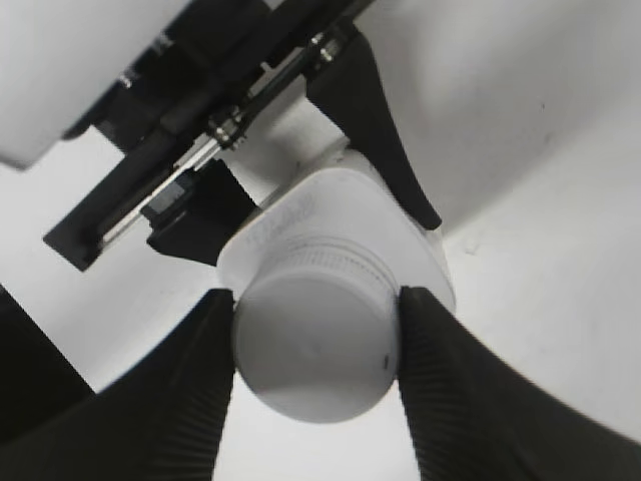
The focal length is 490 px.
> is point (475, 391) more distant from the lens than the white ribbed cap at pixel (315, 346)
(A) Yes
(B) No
(B) No
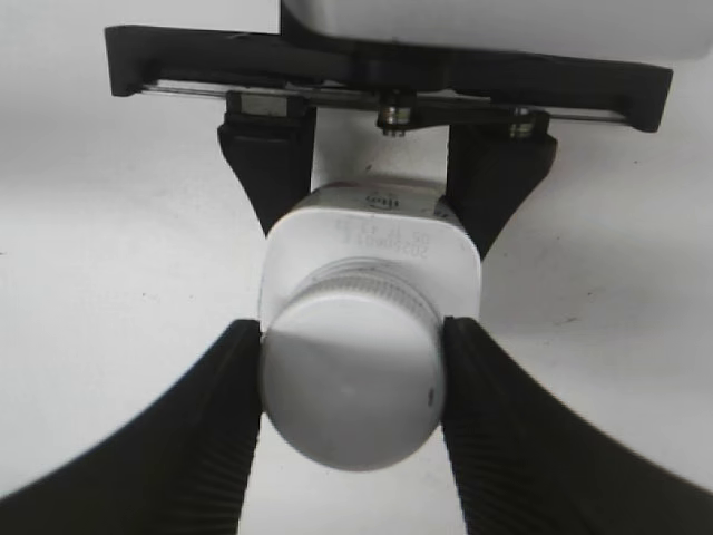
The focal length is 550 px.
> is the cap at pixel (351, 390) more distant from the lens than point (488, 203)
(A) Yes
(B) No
(B) No
